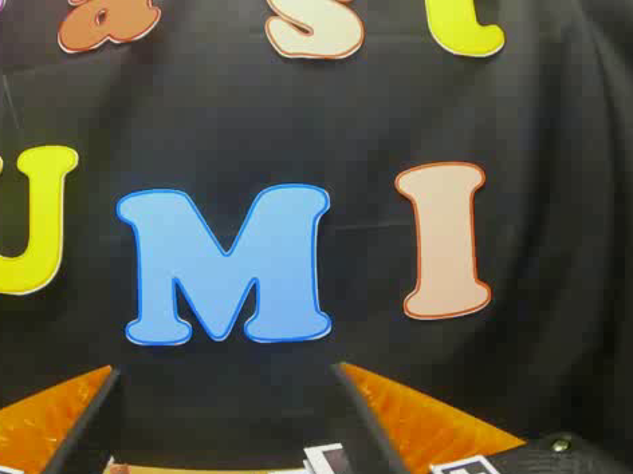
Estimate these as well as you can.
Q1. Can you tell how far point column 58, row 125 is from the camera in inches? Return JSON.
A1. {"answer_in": 28.2}

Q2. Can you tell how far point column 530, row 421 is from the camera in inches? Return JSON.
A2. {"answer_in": 32.2}

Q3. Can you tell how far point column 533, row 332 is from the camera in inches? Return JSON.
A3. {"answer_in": 31.6}

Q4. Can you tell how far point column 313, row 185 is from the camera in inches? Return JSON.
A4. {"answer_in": 29.4}

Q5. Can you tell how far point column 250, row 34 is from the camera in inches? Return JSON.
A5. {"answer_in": 29.7}

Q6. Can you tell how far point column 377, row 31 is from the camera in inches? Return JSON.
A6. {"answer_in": 31.1}

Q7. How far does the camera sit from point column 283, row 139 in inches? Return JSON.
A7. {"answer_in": 29.6}

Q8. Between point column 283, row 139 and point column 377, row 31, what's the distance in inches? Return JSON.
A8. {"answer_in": 13.2}

